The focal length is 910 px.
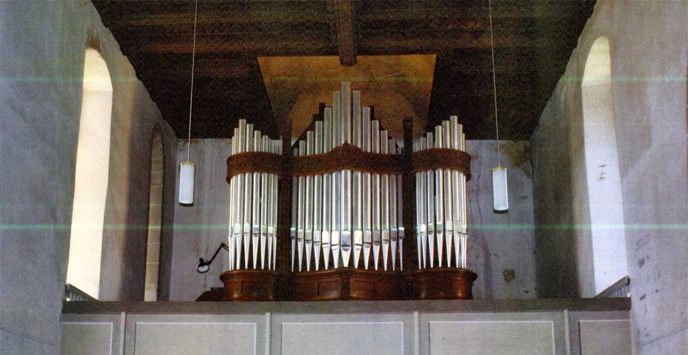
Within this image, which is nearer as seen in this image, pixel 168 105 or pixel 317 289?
pixel 317 289

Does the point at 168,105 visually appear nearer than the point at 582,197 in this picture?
No

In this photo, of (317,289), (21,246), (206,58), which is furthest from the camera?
(206,58)

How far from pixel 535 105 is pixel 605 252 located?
11.9ft

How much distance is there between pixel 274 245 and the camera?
1091 centimetres

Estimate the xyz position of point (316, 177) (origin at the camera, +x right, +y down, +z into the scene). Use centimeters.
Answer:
(-34, 0, 1124)

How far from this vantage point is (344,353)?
31.9ft

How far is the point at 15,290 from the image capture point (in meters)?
8.26

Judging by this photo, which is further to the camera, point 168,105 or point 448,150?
point 168,105

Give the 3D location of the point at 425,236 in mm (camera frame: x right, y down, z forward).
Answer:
(971, 705, 10852)

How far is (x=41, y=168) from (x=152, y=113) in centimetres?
451

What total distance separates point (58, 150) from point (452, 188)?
459cm

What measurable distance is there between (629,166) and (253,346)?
172 inches

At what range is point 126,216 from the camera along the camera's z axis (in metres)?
11.9

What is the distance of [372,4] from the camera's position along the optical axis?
11266 mm

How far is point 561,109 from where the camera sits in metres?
12.5

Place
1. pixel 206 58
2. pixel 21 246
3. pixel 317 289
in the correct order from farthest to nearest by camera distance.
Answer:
pixel 206 58, pixel 317 289, pixel 21 246

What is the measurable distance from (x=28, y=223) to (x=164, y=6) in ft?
12.6

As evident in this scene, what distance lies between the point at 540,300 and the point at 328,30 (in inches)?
178

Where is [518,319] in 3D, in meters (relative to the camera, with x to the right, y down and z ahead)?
(1.88, 1.53, 9.83)

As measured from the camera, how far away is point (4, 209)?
8.09m

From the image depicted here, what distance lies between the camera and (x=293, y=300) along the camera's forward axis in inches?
412

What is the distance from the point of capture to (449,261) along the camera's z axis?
34.8 ft
